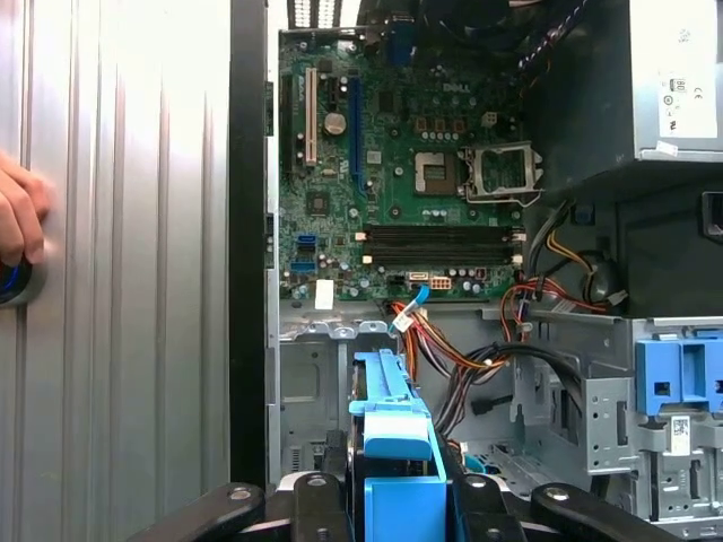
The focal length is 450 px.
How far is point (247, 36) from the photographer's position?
24.9cm

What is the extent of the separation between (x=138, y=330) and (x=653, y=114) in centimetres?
44.1

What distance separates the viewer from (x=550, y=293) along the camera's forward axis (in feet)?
1.29

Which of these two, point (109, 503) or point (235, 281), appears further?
point (109, 503)

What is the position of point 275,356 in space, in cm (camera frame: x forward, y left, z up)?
(25.0, 4.8, -4.4)

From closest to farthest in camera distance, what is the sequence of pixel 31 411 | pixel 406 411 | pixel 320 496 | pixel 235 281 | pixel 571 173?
pixel 320 496
pixel 406 411
pixel 235 281
pixel 571 173
pixel 31 411

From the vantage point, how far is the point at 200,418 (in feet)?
1.34

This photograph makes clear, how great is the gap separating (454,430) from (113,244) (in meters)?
0.36

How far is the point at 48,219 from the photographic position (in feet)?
1.30

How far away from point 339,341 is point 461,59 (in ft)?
1.02

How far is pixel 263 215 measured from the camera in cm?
24.7

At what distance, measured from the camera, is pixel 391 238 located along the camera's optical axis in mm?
410

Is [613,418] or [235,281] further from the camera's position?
[613,418]

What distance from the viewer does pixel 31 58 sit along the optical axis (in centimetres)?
39.8

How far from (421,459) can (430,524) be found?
16 millimetres

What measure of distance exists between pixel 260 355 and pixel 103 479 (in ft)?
0.89

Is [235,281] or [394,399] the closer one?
[394,399]

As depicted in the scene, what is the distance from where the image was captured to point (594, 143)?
333mm

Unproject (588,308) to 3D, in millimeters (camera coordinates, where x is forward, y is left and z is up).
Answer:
(415, -212, -30)

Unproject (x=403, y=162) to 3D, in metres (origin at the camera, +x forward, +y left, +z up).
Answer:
(0.417, -0.039, 0.107)

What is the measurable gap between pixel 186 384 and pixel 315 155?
0.783 feet

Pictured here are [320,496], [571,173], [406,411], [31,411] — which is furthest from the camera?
[31,411]

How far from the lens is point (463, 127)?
1.390ft
